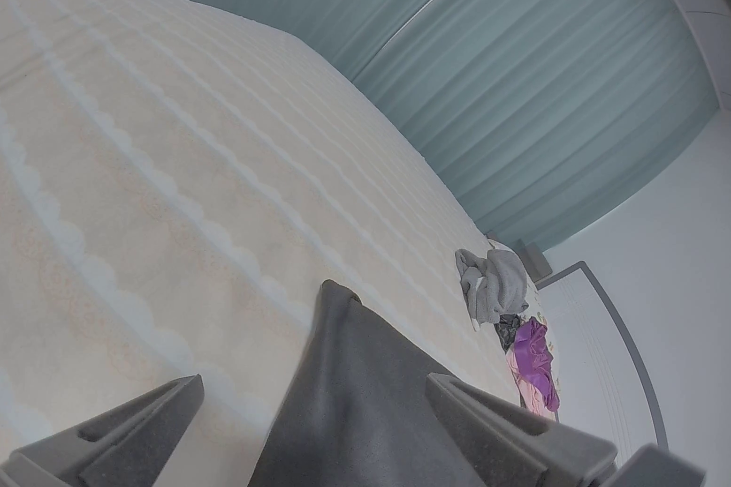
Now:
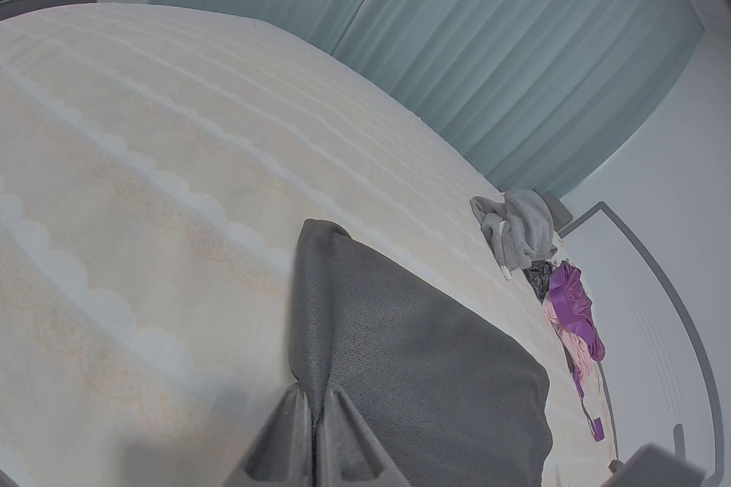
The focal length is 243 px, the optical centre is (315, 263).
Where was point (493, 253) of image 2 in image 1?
[467, 306]
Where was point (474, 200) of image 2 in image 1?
[459, 252]
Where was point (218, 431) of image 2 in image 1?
[250, 440]
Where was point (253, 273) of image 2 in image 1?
[278, 323]
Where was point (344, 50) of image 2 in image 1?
[365, 78]
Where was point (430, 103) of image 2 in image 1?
[436, 143]
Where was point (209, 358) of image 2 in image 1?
[246, 387]
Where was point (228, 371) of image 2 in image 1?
[259, 398]
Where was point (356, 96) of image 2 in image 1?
[370, 136]
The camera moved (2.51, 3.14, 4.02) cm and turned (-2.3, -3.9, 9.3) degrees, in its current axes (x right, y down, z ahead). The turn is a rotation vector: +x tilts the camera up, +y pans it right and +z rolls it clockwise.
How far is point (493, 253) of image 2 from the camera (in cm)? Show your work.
In image 1: (467, 306)
Lens distortion: too large to triangulate
Depth by eye ≈ 35.9 cm
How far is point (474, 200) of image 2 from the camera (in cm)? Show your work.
In image 1: (459, 252)
Lens distortion: too large to triangulate
Depth by eye ≈ 45.6 cm
